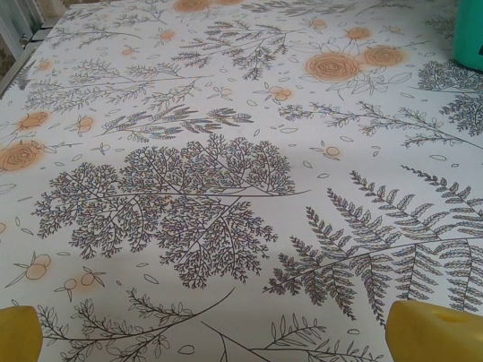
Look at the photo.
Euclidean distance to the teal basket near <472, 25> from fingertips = 27 cm
